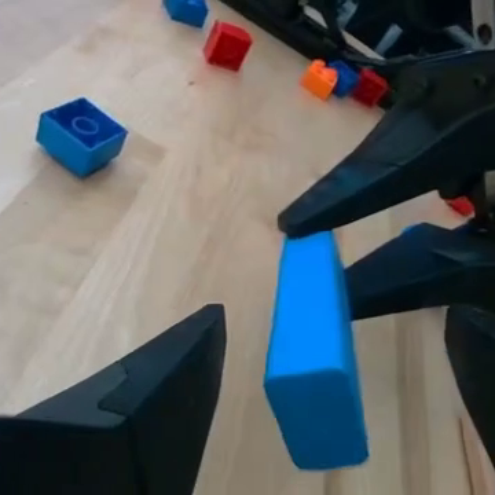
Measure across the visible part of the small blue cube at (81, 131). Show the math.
Actual size ≈ 3.7 cm
Edges: (59, 161), (98, 110)
Size in the image = √((98 − 59)² + (161 − 110)²) = 64 px
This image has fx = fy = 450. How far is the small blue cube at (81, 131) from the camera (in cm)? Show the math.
Distance from the camera = focal length × actual size ÷ size in the image = 450 × 3.7 ÷ 64 = 26.0 cm
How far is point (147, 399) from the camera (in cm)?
6.5
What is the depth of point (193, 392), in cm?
8.3
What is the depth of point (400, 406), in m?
0.269
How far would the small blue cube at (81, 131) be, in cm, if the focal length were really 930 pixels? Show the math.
Distance from the camera = focal length × actual size ÷ size in the image = 930 × 3.7 ÷ 64 = 53.8 cm
